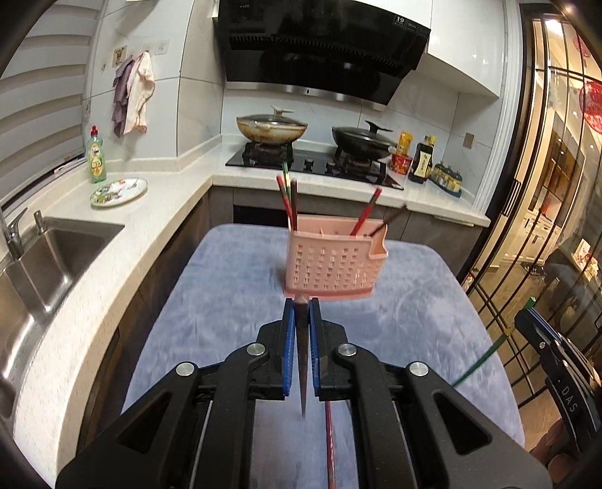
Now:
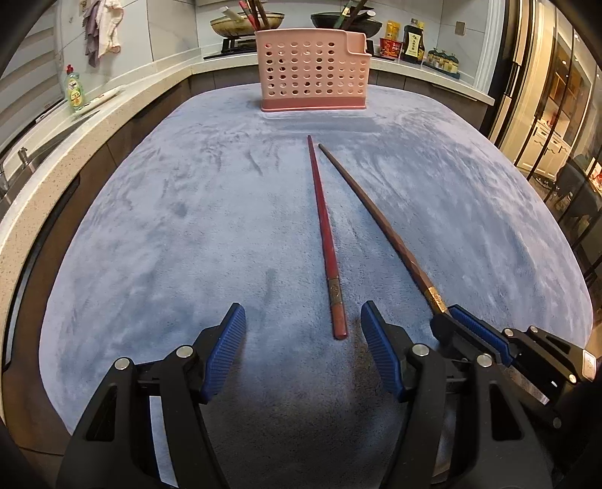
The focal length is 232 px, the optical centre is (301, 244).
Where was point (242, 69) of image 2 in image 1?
[261, 191]
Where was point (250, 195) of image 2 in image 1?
[283, 411]
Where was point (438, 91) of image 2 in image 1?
[439, 222]
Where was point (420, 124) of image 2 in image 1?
[413, 313]
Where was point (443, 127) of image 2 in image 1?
[434, 308]
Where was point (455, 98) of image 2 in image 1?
[453, 225]
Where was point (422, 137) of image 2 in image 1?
[411, 334]
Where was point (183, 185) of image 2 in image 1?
hidden
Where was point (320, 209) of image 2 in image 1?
[327, 427]
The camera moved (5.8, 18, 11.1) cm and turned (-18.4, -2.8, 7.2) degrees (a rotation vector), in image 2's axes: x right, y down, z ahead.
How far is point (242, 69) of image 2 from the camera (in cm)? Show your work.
Match in image 1: (261, 191)
Lens distortion: too large to triangulate
Estimated depth ≈ 60.8 cm
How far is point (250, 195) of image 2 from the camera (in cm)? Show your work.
Match in image 1: (283, 411)
Lens distortion: too large to triangulate
Estimated depth ≈ 20.3 cm
